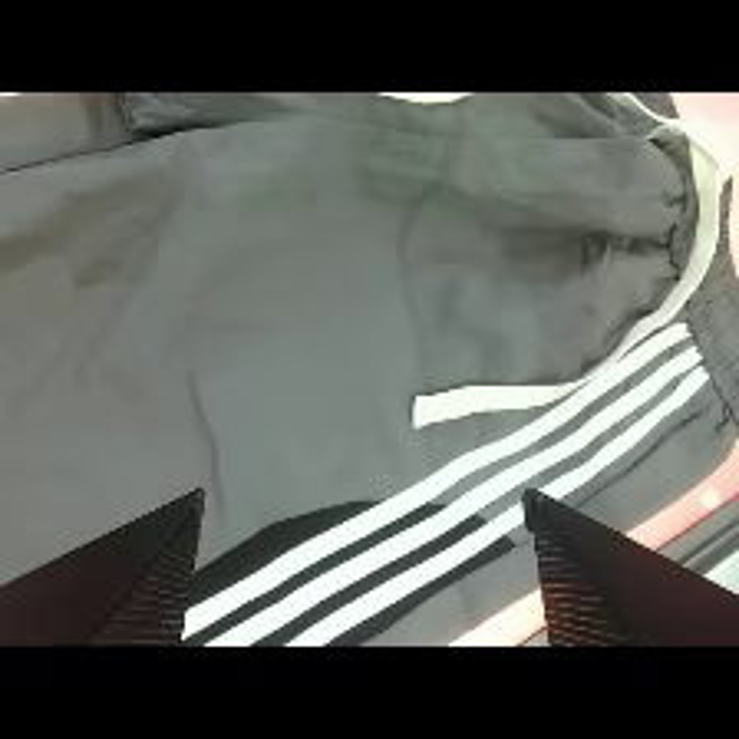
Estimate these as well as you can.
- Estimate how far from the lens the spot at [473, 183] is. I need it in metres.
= 0.421
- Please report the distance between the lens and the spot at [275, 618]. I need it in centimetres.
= 35.5
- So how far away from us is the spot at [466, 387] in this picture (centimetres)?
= 40.8
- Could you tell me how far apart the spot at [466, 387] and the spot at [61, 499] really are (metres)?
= 0.203
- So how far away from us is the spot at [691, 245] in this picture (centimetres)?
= 48.6
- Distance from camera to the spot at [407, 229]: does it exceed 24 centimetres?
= Yes
